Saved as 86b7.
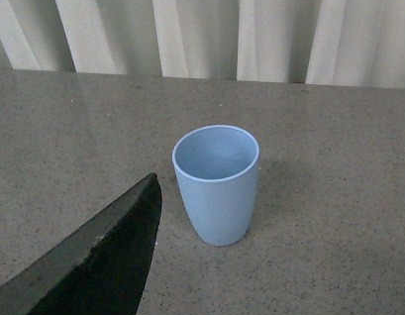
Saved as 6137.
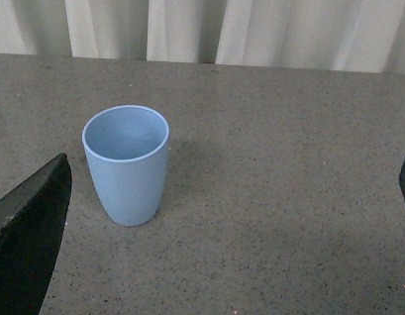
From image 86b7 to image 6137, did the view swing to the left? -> no
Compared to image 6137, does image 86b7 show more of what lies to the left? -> yes
